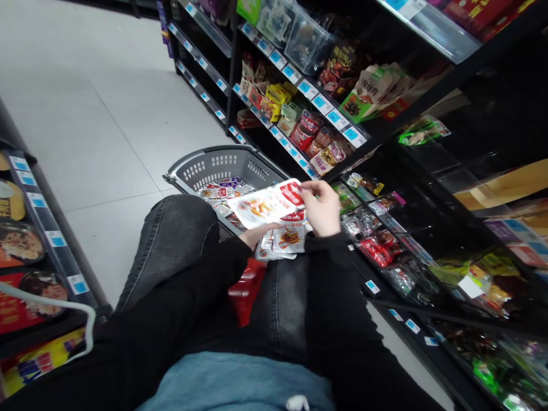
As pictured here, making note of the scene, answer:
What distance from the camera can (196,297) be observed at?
282mm

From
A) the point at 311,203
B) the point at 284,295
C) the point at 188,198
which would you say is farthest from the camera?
the point at 188,198

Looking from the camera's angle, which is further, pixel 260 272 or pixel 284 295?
pixel 260 272

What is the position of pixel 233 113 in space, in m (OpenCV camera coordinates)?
(-0.221, -0.674, 1.046)

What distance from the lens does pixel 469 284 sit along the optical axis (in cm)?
50.7

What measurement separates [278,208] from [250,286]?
31.5 centimetres

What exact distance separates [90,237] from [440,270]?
4.571 feet

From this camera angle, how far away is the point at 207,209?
0.42m

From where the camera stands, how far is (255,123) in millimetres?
1116

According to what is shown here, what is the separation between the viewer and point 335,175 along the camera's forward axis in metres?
0.70

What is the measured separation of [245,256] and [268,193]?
163 millimetres

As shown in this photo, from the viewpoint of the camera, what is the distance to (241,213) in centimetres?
28.1

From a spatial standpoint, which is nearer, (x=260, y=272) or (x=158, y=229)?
(x=158, y=229)

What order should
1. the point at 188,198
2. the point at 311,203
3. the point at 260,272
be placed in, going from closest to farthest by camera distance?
the point at 311,203 → the point at 188,198 → the point at 260,272

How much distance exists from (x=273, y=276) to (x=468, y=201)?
57.3 centimetres

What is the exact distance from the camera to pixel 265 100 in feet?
2.43

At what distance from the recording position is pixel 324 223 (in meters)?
0.25

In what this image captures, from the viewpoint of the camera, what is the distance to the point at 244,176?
955 millimetres

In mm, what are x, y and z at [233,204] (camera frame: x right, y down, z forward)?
(-60, -1, 287)

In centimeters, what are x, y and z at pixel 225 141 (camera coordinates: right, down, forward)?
(-32.3, -57.8, 129.1)

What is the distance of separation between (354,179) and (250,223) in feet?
2.03

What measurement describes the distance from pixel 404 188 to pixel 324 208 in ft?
3.04

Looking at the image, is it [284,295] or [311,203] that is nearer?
[311,203]
